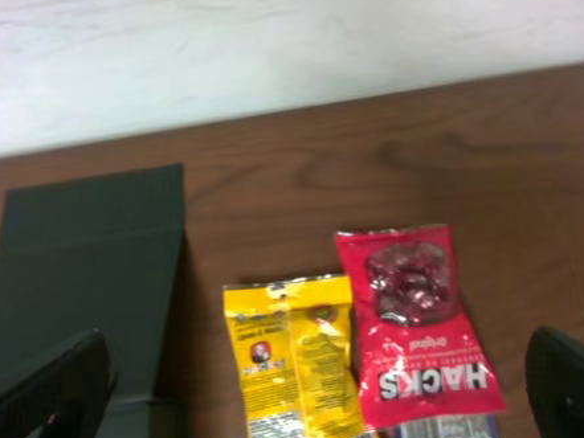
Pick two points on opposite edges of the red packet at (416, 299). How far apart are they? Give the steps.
Physical size: about 15.8 cm
Endpoints: (406, 230), (434, 416)
Size in the image = sqrt((434 - 406)^2 + (416 - 230)^2) = 188 px
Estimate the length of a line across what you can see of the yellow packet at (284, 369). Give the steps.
Physical size: about 9.2 cm
Endpoints: (239, 378), (349, 357)
Size in the image = sqrt((349 - 239)^2 + (378 - 357)^2) = 112 px
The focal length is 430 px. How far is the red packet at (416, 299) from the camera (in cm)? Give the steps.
Depth = focal length * physical size / size in the image = 430 * 15.8 / 188 = 36.1 cm
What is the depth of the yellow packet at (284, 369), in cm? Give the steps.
Depth = focal length * physical size / size in the image = 430 * 9.2 / 112 = 35.3 cm
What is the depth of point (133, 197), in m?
0.460
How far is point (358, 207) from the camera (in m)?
0.442
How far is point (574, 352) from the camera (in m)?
0.080
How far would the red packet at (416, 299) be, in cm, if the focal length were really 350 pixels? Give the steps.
Depth = focal length * physical size / size in the image = 350 * 15.8 / 188 = 29.4 cm
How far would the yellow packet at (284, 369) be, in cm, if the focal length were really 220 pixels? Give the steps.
Depth = focal length * physical size / size in the image = 220 * 9.2 / 112 = 18.1 cm
